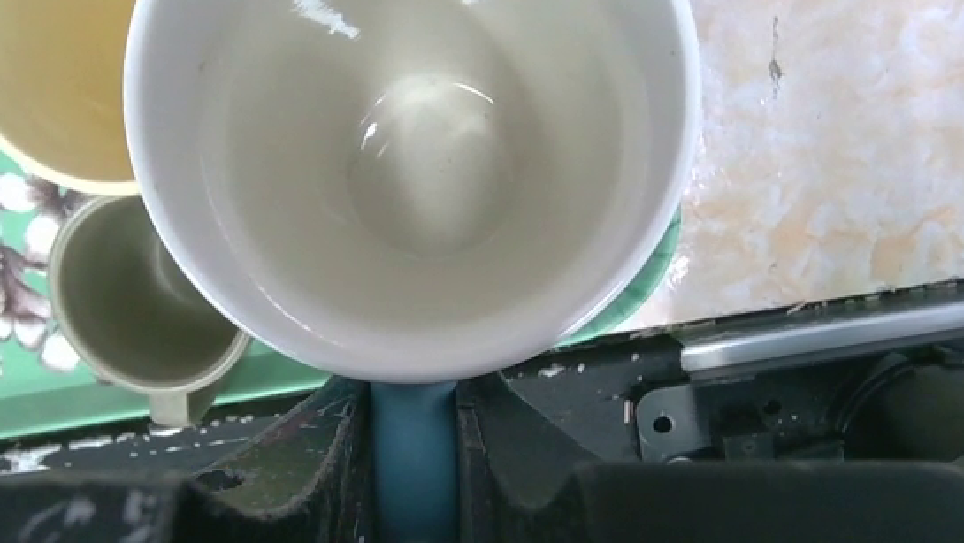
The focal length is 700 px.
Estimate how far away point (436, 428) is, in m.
0.114
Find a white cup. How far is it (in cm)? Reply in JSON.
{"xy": [413, 91], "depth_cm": 14.4}
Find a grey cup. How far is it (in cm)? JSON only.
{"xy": [133, 319], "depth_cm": 23.5}
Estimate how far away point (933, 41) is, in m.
0.233
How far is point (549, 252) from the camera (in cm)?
12.0
